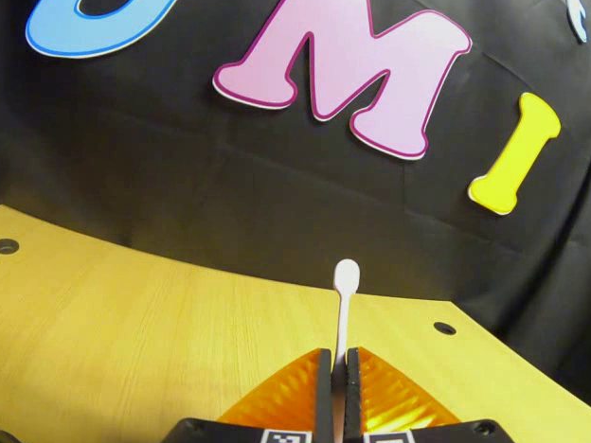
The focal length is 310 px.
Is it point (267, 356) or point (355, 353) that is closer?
point (355, 353)

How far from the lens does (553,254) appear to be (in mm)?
631

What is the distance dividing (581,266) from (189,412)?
0.968 m

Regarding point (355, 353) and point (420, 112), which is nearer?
point (355, 353)

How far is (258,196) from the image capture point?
46.2cm

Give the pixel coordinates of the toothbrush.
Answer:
[345, 302]

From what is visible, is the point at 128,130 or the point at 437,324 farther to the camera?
the point at 437,324

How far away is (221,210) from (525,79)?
667 mm

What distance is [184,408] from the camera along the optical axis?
0.229 metres

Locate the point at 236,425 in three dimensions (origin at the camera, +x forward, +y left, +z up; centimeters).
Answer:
(7.2, 2.1, -7.0)

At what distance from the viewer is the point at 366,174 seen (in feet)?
1.553

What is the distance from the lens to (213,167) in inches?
16.89

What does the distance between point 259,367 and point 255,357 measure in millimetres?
20

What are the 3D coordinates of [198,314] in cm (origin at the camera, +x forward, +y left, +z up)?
(38.8, 13.8, -14.4)

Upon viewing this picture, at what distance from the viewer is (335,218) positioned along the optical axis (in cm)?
50.2

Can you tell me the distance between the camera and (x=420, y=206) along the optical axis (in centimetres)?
51.8

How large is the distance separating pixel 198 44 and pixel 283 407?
448 millimetres

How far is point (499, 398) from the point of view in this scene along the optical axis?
306 millimetres
